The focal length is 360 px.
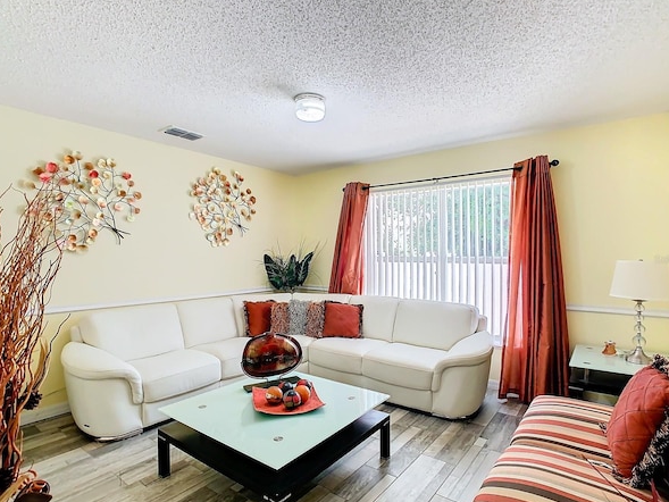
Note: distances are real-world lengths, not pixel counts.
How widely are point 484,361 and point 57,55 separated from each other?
347 centimetres

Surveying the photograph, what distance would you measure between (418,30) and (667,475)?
2.17 m

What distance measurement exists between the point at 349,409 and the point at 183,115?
256 centimetres

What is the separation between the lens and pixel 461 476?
82.9 inches

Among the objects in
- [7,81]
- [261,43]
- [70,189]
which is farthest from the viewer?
[70,189]

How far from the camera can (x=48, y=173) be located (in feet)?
9.56

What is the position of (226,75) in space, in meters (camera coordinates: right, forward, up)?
(-0.68, 2.29, 1.10)

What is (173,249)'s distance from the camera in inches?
148

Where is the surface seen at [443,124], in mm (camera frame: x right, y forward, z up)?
(945, 3145, 1095)

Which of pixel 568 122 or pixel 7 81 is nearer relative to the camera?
pixel 7 81

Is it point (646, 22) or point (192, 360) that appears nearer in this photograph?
point (646, 22)

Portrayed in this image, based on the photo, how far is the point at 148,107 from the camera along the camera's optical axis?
277 cm

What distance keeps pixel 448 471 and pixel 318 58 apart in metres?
2.56

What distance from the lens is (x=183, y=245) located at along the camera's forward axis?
12.6ft

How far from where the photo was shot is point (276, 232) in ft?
16.1

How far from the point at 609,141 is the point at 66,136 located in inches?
179

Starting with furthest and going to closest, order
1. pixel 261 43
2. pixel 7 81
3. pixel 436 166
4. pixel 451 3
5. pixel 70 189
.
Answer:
pixel 436 166
pixel 70 189
pixel 7 81
pixel 261 43
pixel 451 3

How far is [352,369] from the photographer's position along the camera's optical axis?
324 centimetres

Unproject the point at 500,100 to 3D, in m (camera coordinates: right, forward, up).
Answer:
(1.21, 2.65, 1.09)

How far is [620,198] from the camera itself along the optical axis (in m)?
2.99

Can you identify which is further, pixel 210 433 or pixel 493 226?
pixel 493 226

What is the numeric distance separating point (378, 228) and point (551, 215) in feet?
6.00

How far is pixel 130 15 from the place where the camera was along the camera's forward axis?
173 cm
